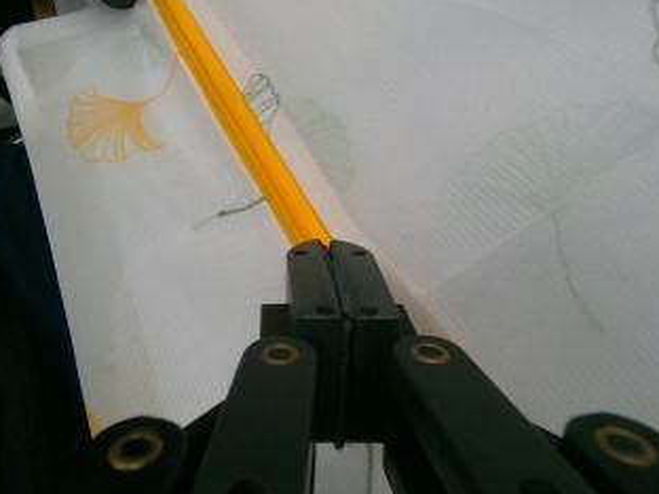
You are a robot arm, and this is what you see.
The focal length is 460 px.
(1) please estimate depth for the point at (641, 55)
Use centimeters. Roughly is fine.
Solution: Roughly 14 centimeters from the viewpoint.
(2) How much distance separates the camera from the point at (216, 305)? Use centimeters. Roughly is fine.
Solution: About 13 centimeters from the camera.
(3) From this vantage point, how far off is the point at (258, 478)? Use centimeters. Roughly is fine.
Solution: The depth is 5 centimeters.
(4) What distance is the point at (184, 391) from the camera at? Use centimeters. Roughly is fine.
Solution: The point at (184, 391) sits about 11 centimeters away.
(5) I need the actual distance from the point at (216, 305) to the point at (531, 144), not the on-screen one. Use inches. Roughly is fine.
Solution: About 4 inches, straight-line.
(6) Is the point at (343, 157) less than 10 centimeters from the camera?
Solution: no
